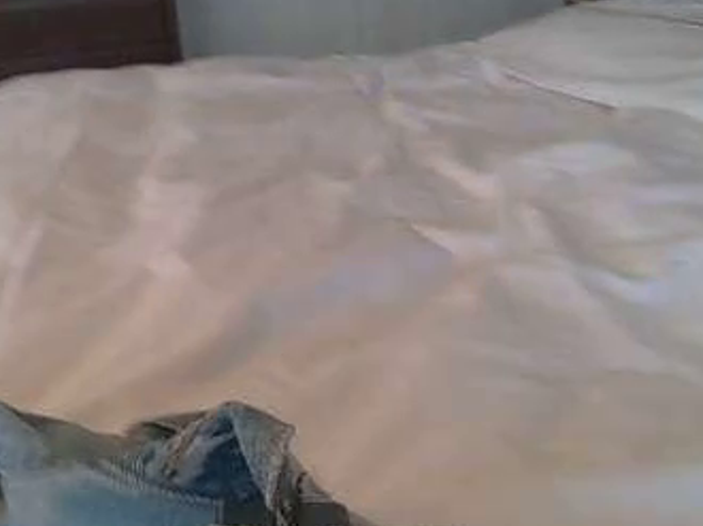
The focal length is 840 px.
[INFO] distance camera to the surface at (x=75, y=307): 51.8 cm
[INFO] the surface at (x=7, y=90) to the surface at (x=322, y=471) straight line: 107.1 cm
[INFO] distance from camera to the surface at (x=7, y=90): 124.5 cm
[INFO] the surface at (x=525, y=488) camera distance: 36.2 cm
